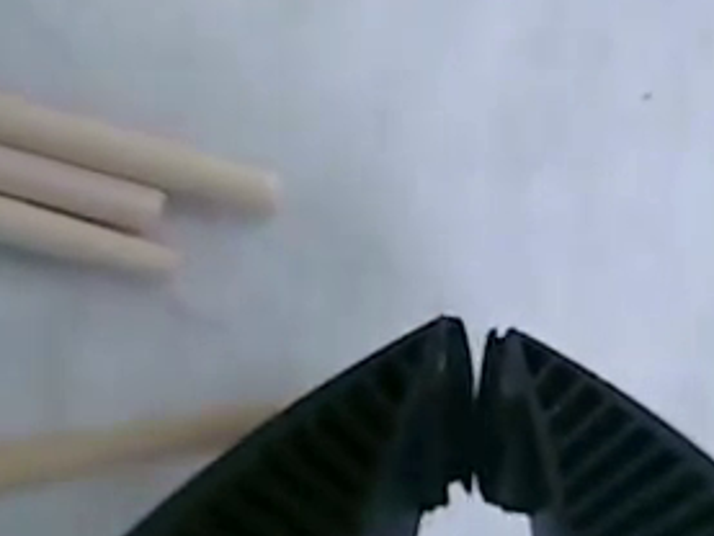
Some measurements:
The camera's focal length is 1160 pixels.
Depth estimate for the point at (380, 204), please. Roughly is fine. Write numbers in words.
=> seventeen centimetres
Length of the straight line joining the point at (380, 204) and the point at (521, 392)? Roughly is fine. Write numbers in words.
=> five centimetres
Check: the point at (279, 137) nearer than 7 centimetres to camera?
=> no
